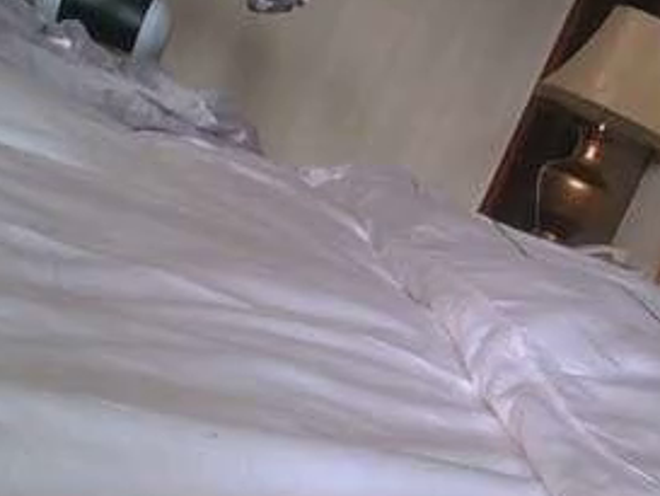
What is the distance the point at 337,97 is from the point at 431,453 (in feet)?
11.44

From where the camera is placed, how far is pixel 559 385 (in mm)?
474

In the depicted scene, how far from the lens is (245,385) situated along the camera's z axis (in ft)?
1.14

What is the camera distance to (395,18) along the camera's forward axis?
3.75m

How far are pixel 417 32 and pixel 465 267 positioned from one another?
3175mm

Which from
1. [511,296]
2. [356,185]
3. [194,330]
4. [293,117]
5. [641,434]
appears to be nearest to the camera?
[194,330]

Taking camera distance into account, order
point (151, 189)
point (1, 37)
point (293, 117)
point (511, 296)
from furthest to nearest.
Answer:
point (293, 117) → point (1, 37) → point (151, 189) → point (511, 296)

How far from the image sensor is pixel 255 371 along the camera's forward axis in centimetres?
37.0

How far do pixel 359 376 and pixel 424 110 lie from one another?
11.447 feet

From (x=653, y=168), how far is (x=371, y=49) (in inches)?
55.74

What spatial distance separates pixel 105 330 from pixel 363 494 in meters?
0.12

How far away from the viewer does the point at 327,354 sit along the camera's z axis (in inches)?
17.04

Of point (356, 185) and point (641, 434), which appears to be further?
point (356, 185)

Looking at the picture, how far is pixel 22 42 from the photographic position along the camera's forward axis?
1199mm

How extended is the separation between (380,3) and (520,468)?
3.51 meters

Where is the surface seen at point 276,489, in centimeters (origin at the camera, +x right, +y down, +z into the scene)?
(-1.5, 7.2, 28.1)

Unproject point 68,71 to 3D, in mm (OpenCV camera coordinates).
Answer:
(-303, -207, 1200)

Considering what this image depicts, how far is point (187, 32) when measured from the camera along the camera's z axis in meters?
3.67

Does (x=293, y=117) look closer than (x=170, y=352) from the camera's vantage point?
No

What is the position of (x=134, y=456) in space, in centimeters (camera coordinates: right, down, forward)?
(-5.3, 5.7, 26.6)

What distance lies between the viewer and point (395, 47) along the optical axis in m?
3.77

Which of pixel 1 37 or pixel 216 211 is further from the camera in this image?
pixel 1 37

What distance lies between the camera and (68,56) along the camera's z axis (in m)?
1.21
